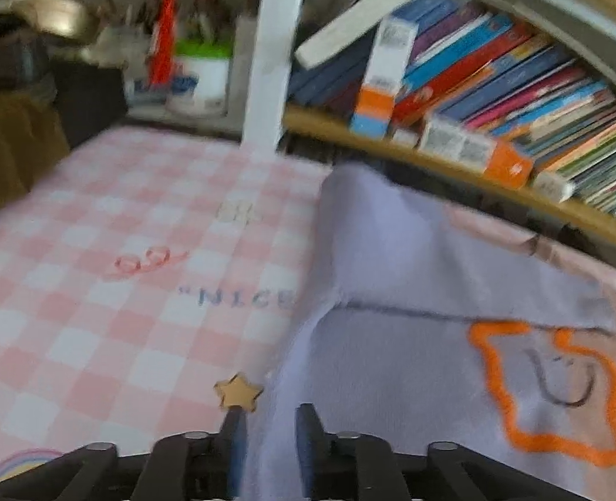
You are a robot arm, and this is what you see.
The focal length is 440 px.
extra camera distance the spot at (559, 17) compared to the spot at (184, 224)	20.7 centimeters
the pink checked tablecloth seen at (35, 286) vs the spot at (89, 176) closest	the pink checked tablecloth seen at (35, 286)
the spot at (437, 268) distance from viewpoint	33.8 centimeters
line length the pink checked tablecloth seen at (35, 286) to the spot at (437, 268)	29.5 centimeters
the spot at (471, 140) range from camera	49.4 centimeters
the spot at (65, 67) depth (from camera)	45.5 centimeters
